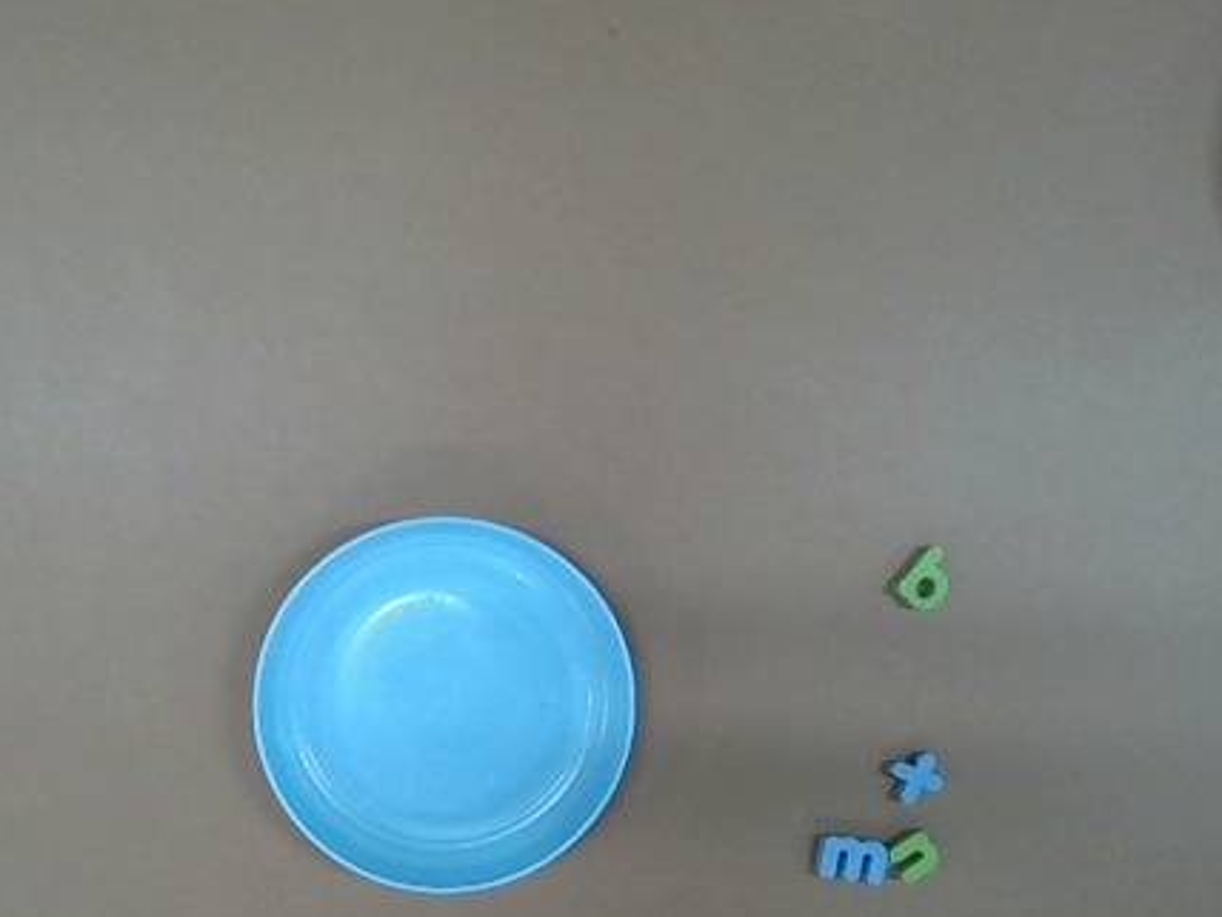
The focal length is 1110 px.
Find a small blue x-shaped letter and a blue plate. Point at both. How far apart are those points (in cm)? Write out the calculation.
Small blue x-shaped letter: at (915, 772), depth ≈ 60.8 cm
Blue plate: at (443, 704), depth ≈ 59.7 cm
Difference across the image ≈ 26.2 cm
Depth difference = 60.8 - 59.7 = 1.1 cm
Straight-line distance = √(difference across the image² + depth difference²) = √(26.2² + 1.1²) = 26.2 cm
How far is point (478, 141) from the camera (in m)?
0.577
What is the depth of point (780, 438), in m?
0.595
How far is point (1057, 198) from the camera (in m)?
0.587
